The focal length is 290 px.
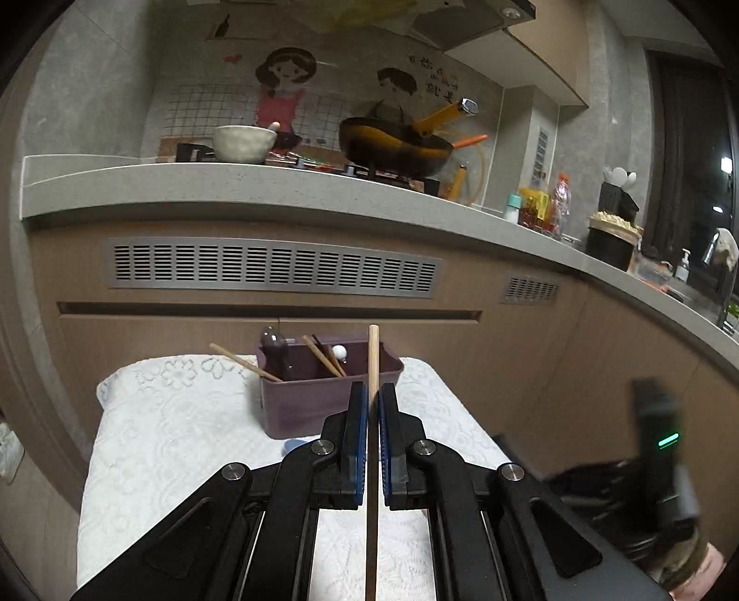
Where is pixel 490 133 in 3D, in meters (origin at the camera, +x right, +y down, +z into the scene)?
(0.535, -0.748, 1.045)

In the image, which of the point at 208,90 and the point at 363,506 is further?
the point at 208,90

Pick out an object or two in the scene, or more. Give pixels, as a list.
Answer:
- white lace cloth (150, 446)

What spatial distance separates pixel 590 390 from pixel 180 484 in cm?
101.2

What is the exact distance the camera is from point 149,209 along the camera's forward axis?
0.997 feet

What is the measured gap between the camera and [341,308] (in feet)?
1.628

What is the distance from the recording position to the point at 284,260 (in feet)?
1.368

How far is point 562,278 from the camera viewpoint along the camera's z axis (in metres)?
0.708

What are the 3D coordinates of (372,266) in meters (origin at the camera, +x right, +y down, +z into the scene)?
(0.005, -0.057, 0.476)

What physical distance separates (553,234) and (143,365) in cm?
126.6

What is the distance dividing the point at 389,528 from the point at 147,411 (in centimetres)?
35.4

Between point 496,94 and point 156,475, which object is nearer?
point 156,475

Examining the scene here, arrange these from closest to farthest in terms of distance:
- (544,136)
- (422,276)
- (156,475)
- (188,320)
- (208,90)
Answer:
(156,475)
(188,320)
(422,276)
(208,90)
(544,136)

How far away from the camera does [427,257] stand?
51.0cm

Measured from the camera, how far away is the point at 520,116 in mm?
915

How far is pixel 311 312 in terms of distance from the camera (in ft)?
1.572

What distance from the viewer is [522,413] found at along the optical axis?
91.0 cm

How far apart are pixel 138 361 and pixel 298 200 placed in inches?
14.89
